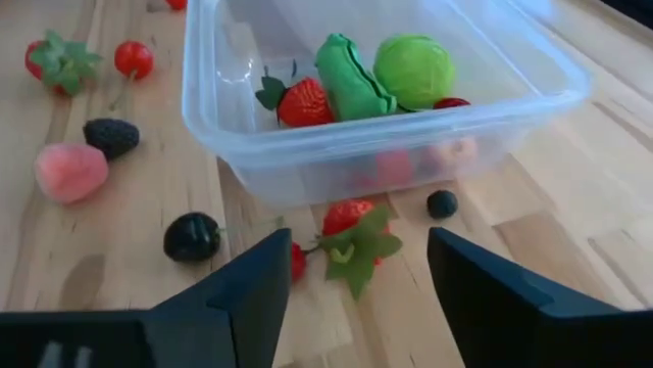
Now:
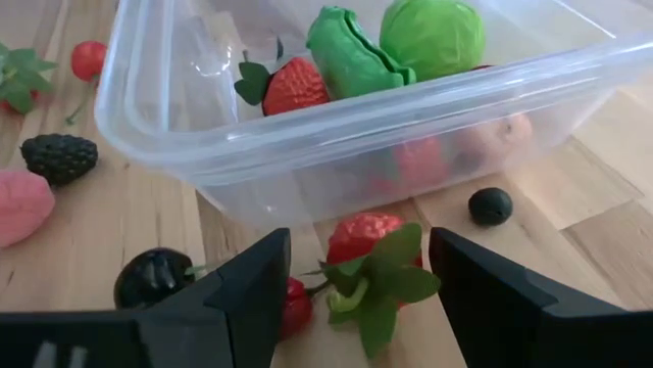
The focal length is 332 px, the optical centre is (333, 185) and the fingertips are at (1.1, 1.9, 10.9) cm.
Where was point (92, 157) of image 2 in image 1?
[135, 139]
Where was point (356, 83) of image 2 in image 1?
[351, 100]
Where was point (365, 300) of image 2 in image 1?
[353, 257]
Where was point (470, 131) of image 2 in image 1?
[432, 147]
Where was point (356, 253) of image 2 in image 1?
[344, 227]
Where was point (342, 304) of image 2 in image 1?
[340, 258]
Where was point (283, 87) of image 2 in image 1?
[295, 99]
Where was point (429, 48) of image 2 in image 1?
[409, 80]
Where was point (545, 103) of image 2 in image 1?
[487, 132]
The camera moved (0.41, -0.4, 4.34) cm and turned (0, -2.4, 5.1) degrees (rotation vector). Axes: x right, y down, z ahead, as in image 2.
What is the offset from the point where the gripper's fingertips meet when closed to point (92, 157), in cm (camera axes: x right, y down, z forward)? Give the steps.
In image 1: (135, 139)
Lens distortion: small
With the camera's turn undone = (135, 139) rotated by (0, 2.4, -5.1) degrees = (150, 157)
Parallax in x = 150 − 92 = 58 px
Pixels from centre = 150 − 333 = -183 px
Depth = (focal length × move right − pixels from centre × move ahead) ÷ parallax = (332 × 0.41 − (-183) × 4.34) ÷ 58 = (136.12 − (-794.22)) ÷ 58 = 930.34 ÷ 58 = 16.0 cm
Right of the camera ≈ -11.8 cm
Down from the camera ≈ -1.3 cm
From the fingertips = (right, down, depth) − fingertips = (-11.8, -1.3, 16.0) − (1.1, 1.9, 10.9) = (-12.9, -3.2, 5.1) cm
Between the fingers? no
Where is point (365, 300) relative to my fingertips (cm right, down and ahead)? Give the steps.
In image 1: (353, 257)
Lens distortion: small
With the camera's turn undone = (353, 257) rotated by (0, 2.4, -5.1) degrees = (373, 255)
Parallax in y = 255 − 300 = -45 px
Pixels from centre = 255 − 185 = 70 px
Depth = (focal length × move down − pixels from centre × move ahead) ÷ parallax = (332 × (-0.4) − 70 × 4.34) ÷ (-45) = (-132.8 − 303.8) ÷ (-45) = -436.6 ÷ (-45) = 9.7 cm
Right of the camera = (x − centre x) × depth ÷ focal length = (365 − 333) × 9.7 ÷ 332 = 0.9 cm
Down from the camera = (y − centre y) × depth ÷ focal length = (300 − 185) × 9.7 ÷ 332 = 3.4 cm
From the fingertips = (right, down, depth) − fingertips = (0.9, 3.4, 9.7) − (1.1, 1.9, 10.9) = (-0.2, 1.5, -1.2) cm
Between the fingers? yes
